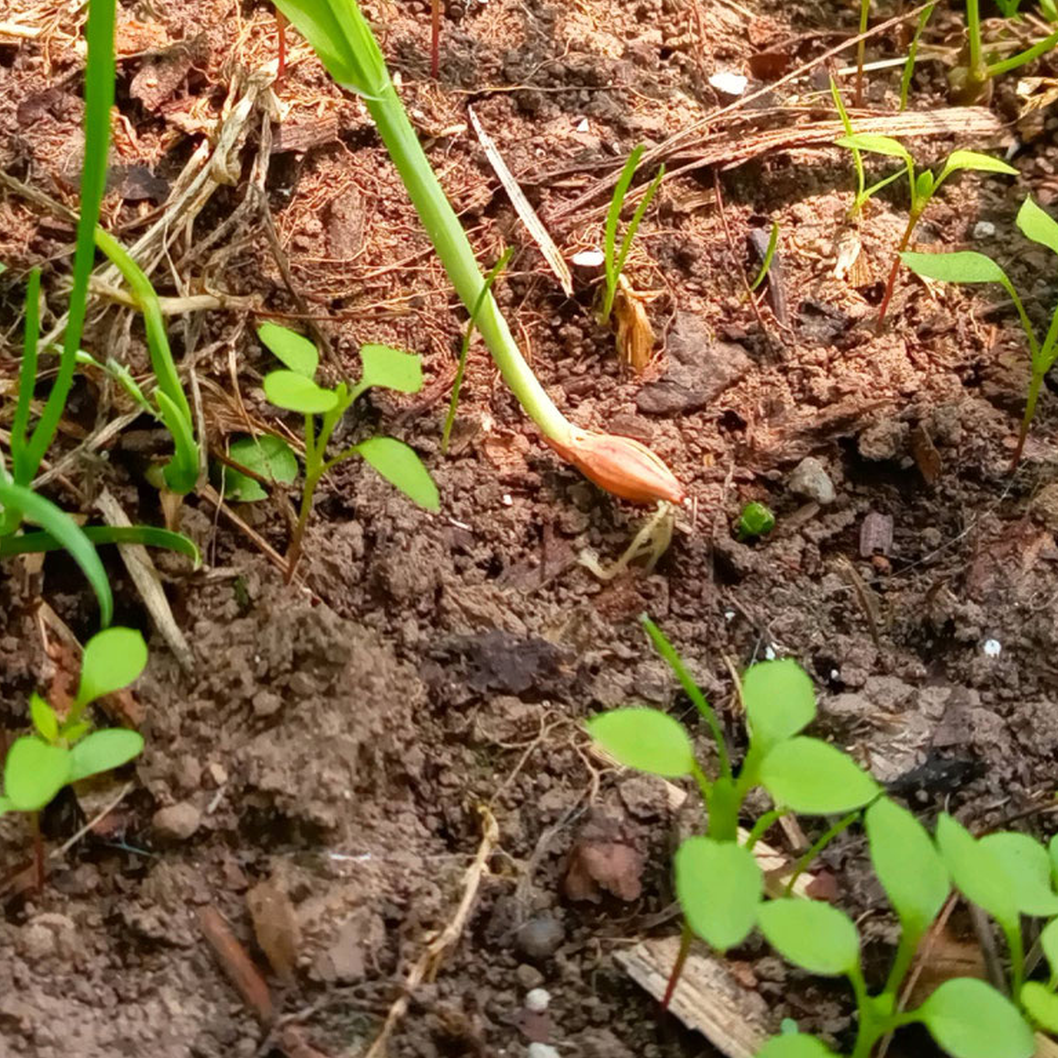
Planning a pinch grasp on the young seedling at (730, 782): how wide is it? A rough figure will do.
approx. 24 millimeters
Depth of the young seedling at (730, 782) from the viewer? A rough figure will do.
approx. 189 millimeters
